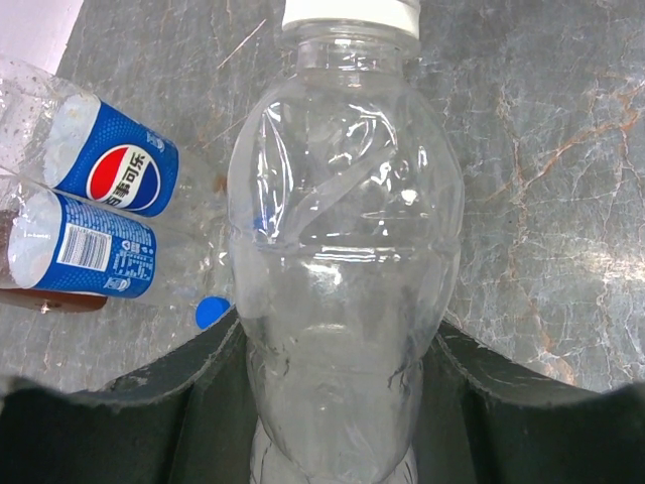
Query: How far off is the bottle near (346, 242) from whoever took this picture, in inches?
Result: 3.3 inches.
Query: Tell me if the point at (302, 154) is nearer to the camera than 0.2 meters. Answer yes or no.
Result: Yes.
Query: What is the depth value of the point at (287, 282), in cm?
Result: 8.6 centimeters.
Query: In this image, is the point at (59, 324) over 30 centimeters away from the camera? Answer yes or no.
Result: Yes.
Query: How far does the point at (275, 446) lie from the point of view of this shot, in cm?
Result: 10.0 centimeters.
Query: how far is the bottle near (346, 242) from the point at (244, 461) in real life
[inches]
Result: 2.4 inches.
